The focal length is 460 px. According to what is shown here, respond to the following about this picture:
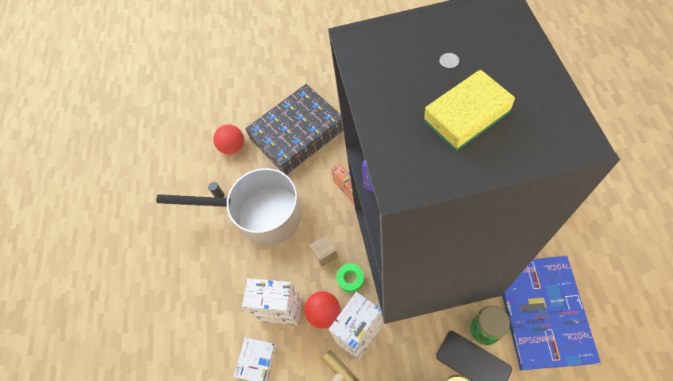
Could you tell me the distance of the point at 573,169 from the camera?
1.688 feet

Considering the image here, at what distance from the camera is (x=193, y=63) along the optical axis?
146.4cm

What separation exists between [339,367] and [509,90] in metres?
0.685

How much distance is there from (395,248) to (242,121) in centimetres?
85.3

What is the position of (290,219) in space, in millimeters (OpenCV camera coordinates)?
(-108, 69, 1104)

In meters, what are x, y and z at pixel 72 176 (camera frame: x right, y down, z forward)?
(-0.746, -0.039, 1.314)

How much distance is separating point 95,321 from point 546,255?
3.541 feet

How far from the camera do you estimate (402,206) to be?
0.514 meters

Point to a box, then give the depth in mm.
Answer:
(272, 302), 942 mm

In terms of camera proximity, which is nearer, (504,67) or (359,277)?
(504,67)

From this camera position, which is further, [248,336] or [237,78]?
[237,78]

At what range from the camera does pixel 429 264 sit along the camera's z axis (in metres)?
0.713

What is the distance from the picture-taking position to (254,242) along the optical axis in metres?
1.164

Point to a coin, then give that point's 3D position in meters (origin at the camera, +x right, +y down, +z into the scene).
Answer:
[449,60], at (0.146, -0.167, 0.598)

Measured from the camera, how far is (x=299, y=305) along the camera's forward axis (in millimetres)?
1061

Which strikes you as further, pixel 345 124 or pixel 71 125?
pixel 71 125

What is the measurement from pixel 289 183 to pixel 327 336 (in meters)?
0.376

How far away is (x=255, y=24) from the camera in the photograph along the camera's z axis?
151.7 centimetres

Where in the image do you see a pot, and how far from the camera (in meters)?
(255, 205), 1.210 meters

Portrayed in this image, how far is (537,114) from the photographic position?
551 millimetres
